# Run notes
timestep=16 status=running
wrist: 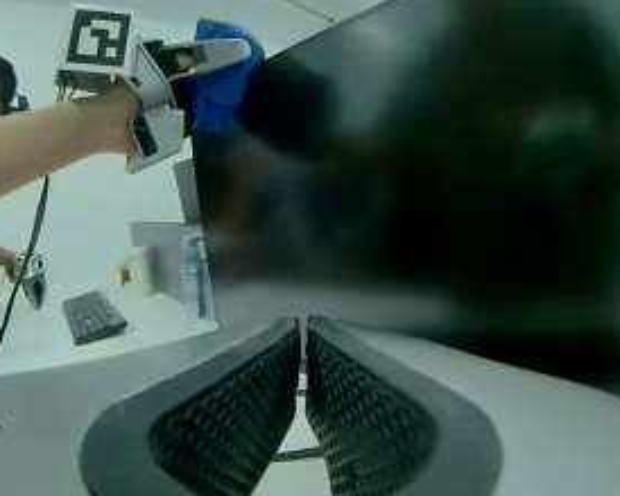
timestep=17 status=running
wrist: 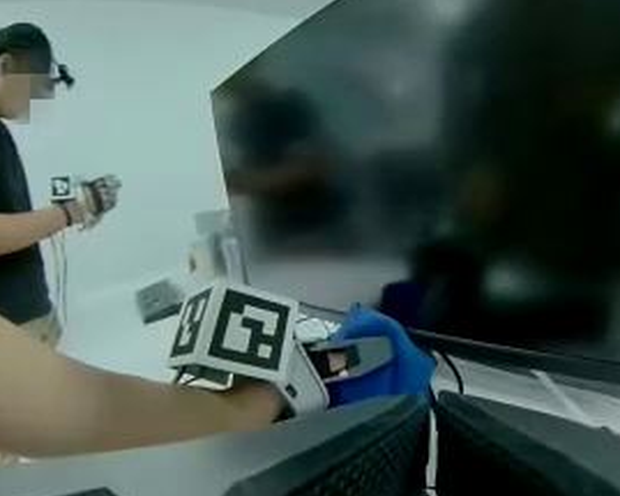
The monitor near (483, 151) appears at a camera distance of 22.5 centimetres.
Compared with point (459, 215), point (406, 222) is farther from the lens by 4.9 centimetres.
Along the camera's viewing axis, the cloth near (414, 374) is 34.6 centimetres out.
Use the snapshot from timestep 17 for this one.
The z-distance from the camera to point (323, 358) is 30.5 centimetres.
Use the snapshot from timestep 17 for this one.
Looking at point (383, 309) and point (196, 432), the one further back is point (383, 309).
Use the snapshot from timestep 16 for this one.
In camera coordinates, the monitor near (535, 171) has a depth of 20.0 centimetres.
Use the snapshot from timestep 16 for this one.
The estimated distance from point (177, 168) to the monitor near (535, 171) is 121.6 centimetres.
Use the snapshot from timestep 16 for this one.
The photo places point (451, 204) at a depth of 24.6 centimetres.
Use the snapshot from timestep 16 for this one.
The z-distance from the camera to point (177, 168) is 120.4 centimetres.
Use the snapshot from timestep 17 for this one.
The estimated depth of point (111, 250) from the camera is 218.2 centimetres.
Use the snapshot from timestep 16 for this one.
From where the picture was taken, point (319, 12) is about 339.7 centimetres away.
